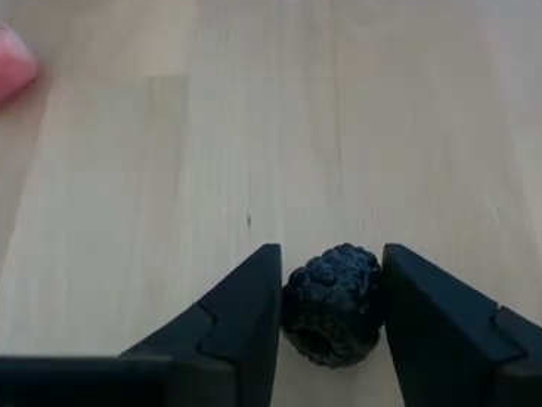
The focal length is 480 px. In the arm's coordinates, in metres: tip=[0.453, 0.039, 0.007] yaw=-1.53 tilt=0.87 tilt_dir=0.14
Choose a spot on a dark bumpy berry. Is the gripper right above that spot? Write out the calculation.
Dark bumpy berry: pixel (331, 302)
Where the gripper would land: (335, 266)
Offset right in the picture ~ -0.001 m
Offset up in the picture ~ -0.010 m
Picture right, in the arm's axes = (cos(yaw), sin(yaw)) = (cos(-1.53), sin(-1.53)) = (0.041, -0.999)
Picture up, in the arm's axes = (-sin(yaw), cos(yaw)) = (0.999, 0.041)
Move = offset right * picture right + offset up * picture up = -0.001 * (0.041, -0.999) + (-0.010) * (0.999, 0.041) = (-0.010, 0.001) m
Target = tip + move = (0.453, 0.039) + (-0.010, 0.001) = (0.443, 0.040) m
Length of the move = sqrt((-0.010)**2 + 0.001**2) = 0.010 m
Lined up (within 0.02 m)? 0.010 < 0.02, so yes
